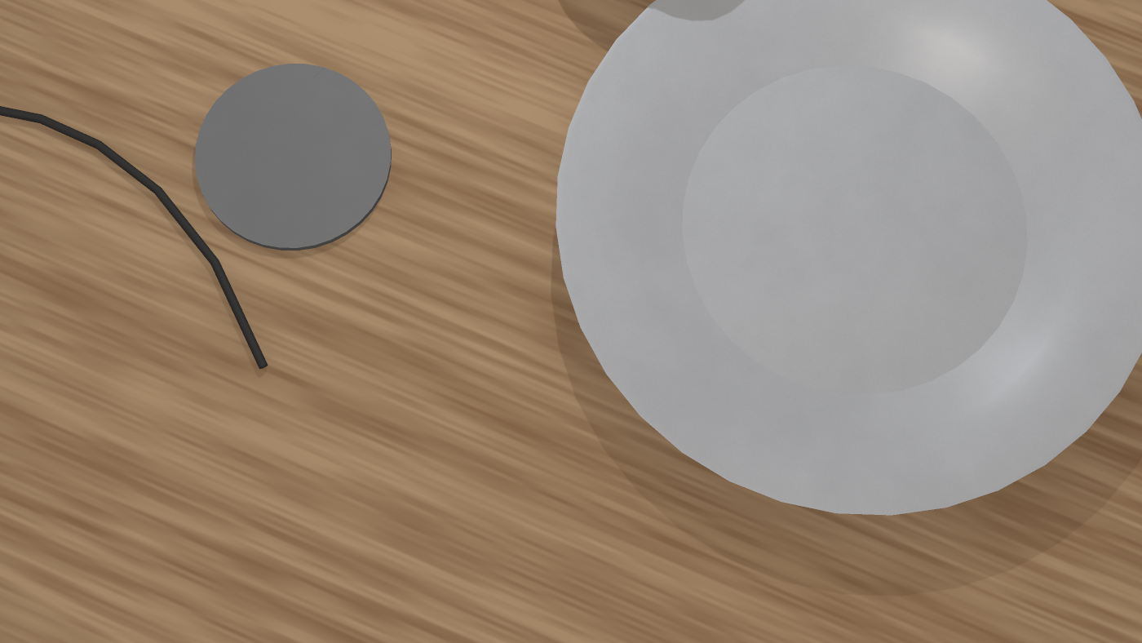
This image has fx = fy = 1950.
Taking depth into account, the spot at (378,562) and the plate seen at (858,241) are 25.5 centimetres apart.
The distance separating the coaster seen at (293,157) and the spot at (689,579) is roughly 25.8 centimetres.
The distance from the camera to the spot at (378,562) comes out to 83.5 centimetres.
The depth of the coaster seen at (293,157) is 87.8 centimetres.
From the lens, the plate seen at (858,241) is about 87.1 centimetres away.
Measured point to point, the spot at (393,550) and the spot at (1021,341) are 28.8 centimetres apart.
